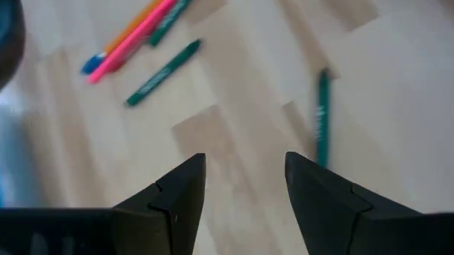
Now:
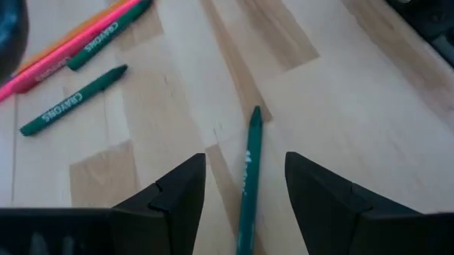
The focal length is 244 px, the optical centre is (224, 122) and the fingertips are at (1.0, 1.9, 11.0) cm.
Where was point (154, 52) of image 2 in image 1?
[221, 23]
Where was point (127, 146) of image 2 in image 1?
[215, 110]
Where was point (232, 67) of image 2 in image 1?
[297, 33]
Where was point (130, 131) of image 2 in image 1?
[215, 96]
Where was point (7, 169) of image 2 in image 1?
[122, 135]
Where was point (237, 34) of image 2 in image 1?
out of view
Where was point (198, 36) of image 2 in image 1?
[261, 3]
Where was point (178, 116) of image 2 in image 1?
[254, 81]
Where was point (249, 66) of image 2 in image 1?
[313, 30]
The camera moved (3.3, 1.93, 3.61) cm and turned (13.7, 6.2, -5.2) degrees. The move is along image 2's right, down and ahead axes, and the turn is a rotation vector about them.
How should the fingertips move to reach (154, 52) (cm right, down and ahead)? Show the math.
Same point in image 1: (221, 23)
Lens distortion: small
With the camera's turn undone = (221, 23) rotated by (-13.7, -6.2, 5.2) degrees = (201, 85)
Shift in x = 201 − 154 = 47 px
Pixels from centre = 201 − 224 = -23 px
Depth = (focal length × move right − pixels from centre × move ahead) ÷ shift = (244 × 3.3 − (-23) × 3.61) ÷ 47 = (805.2 − (-83.03)) ÷ 47 = 888.23 ÷ 47 = 18.9 cm
Right of the camera = (x − centre x) × depth ÷ focal length = (154 − 224) × 18.9 ÷ 244 = -5.4 cm
Down from the camera = (y − centre y) × depth ÷ focal length = (52 − 122) × 18.9 ÷ 244 = -5.4 cm
Offset = (right, down, depth) − fingertips = (-5.4, -5.4, 18.9) − (1.0, 1.9, 11.0) = (-6.4, -7.3, 7.9) cm
Between the fingers? no
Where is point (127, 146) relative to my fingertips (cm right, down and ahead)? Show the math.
Same point in image 1: (215, 110)
Lens distortion: small
With the camera's turn undone = (215, 110) rotated by (-13.7, -6.2, 5.2) degrees = (186, 167)
Shift in x = 186 − 127 = 59 px
Pixels from centre = 186 − 224 = -38 px
Depth = (focal length × move right − pixels from centre × move ahead) ÷ shift = (244 × 3.3 − (-38) × 3.61) ÷ 59 = (805.2 − (-137.18)) ÷ 59 = 942.38 ÷ 59 = 16.0 cm
Right of the camera = (x − centre x) × depth ÷ focal length = (127 − 224) × 16.0 ÷ 244 = -6.4 cm
Down from the camera = (y − centre y) × depth ÷ focal length = (146 − 122) × 16.0 ÷ 244 = 1.6 cm
Offset = (right, down, depth) − fingertips = (-6.4, 1.6, 16.0) − (1.0, 1.9, 11.0) = (-7.4, -0.3, 5.0) cm
Between the fingers? no
